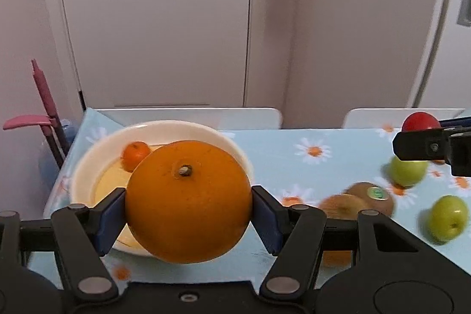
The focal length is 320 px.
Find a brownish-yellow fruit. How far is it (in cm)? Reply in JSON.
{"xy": [187, 198], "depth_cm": 12.2}
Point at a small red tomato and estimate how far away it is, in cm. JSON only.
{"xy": [417, 121], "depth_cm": 16.6}
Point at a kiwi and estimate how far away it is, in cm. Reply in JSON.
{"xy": [377, 198], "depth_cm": 29.6}
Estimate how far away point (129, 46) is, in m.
1.307
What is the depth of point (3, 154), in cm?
90.7
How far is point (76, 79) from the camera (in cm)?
139.7
